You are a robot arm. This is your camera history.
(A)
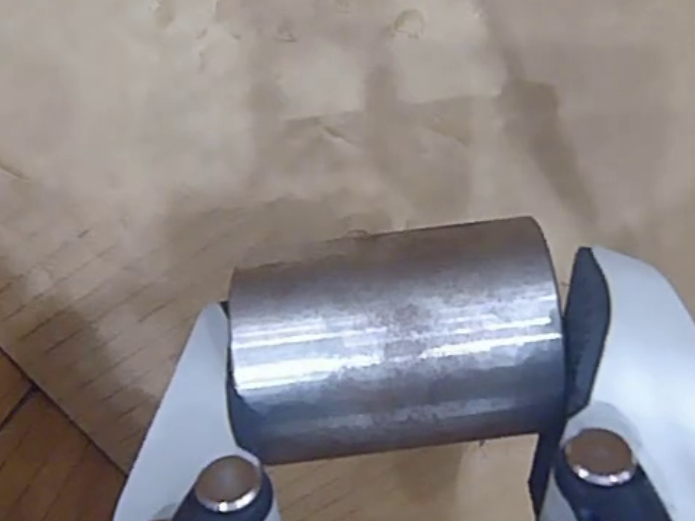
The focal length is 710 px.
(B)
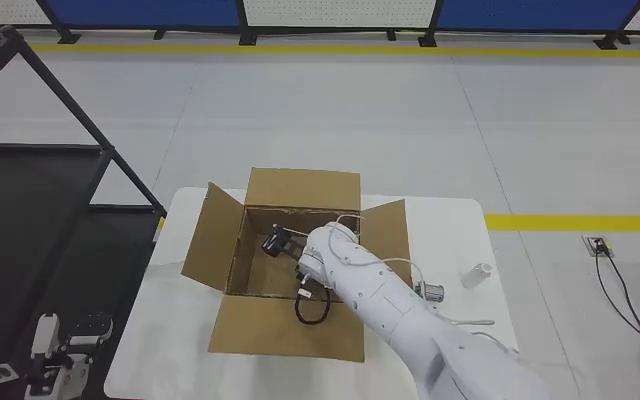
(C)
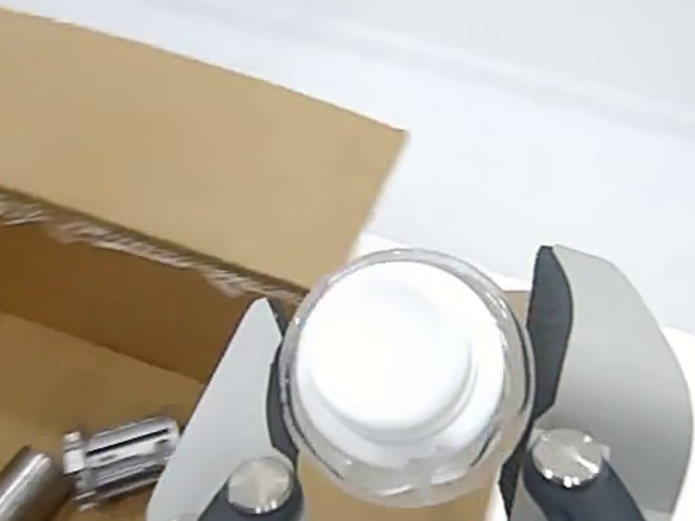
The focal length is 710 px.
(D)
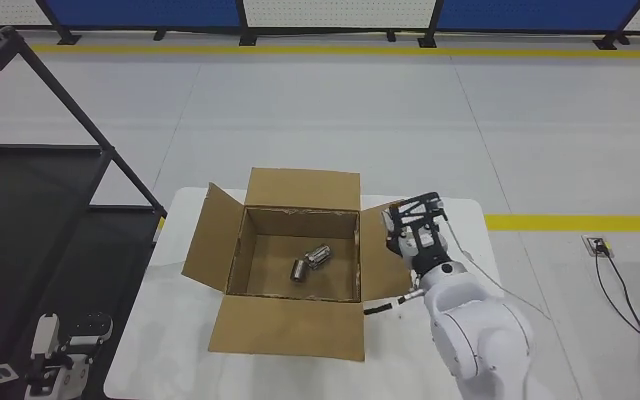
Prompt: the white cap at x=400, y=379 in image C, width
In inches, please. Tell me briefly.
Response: 1.2 inches, roughly.

